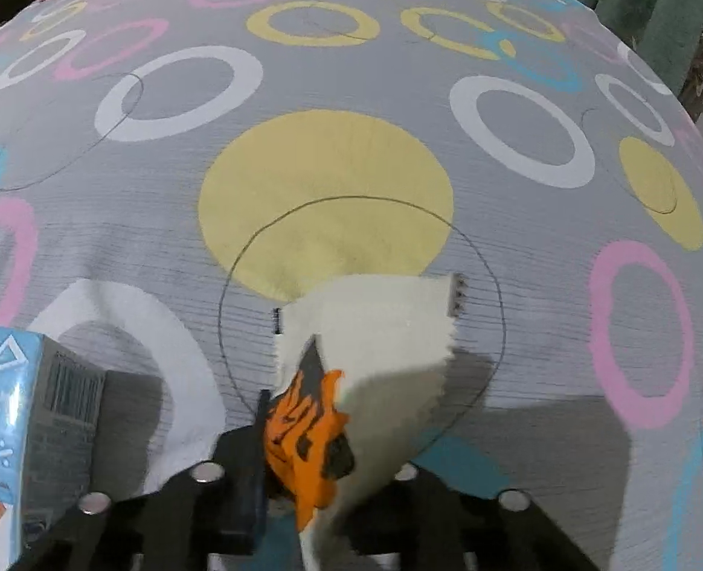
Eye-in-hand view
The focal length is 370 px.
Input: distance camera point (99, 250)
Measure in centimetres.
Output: Approximately 13.1 cm.
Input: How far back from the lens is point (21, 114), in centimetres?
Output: Approximately 17.4 cm.
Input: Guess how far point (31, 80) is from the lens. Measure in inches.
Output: Approximately 7.8 in.
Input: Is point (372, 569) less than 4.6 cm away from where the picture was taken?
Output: No.
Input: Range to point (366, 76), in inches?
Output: Approximately 8.0 in.
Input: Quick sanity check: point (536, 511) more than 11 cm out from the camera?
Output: No.
